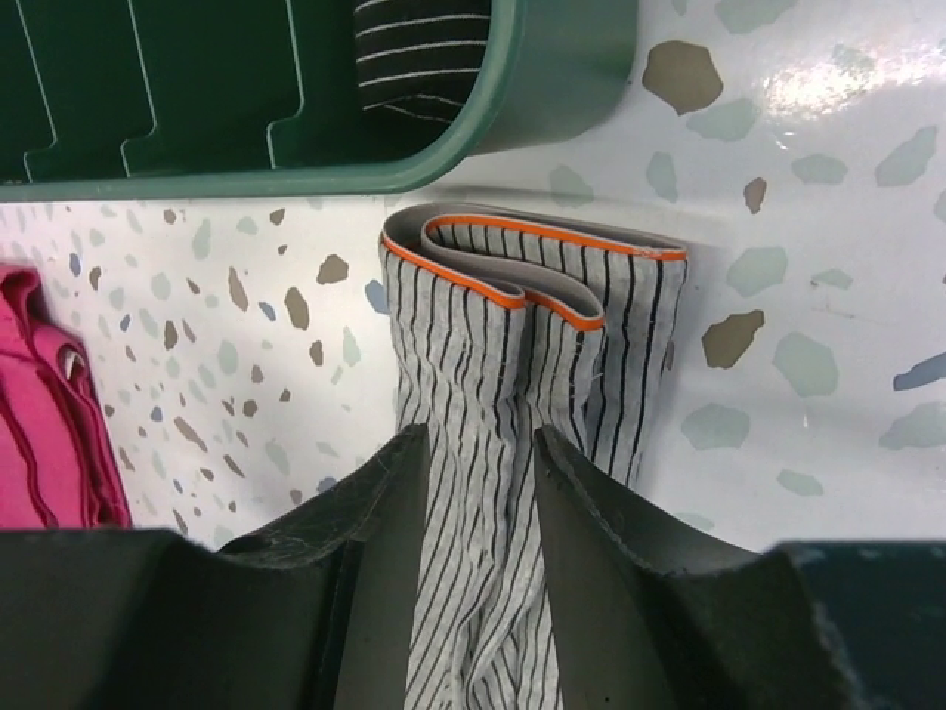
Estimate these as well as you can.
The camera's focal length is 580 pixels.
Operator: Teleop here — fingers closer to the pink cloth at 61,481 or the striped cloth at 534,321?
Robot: the striped cloth
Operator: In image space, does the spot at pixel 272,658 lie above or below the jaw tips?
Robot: below
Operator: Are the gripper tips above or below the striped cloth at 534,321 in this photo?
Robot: below
